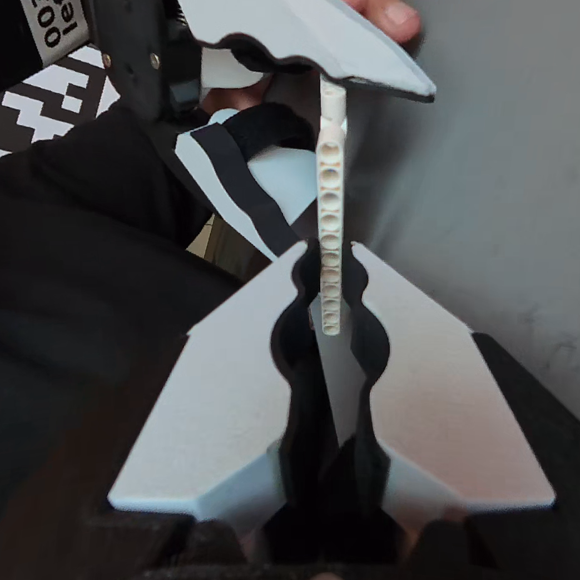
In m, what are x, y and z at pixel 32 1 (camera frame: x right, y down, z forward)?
(-0.095, -0.109, 0.181)

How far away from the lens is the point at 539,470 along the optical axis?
6.4 centimetres

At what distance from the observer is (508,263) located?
0.370 feet

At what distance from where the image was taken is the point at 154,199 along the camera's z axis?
42.9 cm

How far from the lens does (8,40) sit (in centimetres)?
17.9

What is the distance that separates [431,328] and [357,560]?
0.336 feet

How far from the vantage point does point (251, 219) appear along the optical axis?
20.1 centimetres

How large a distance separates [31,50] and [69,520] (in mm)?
191

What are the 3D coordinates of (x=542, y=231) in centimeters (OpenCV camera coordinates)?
(6.3, -1.5, 10.4)

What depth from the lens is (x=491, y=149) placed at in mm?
125

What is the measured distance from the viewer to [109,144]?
0.42 metres

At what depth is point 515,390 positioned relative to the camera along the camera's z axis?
0.254 feet

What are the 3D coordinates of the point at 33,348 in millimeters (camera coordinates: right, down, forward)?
(-164, 38, 312)

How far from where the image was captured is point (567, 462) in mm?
64
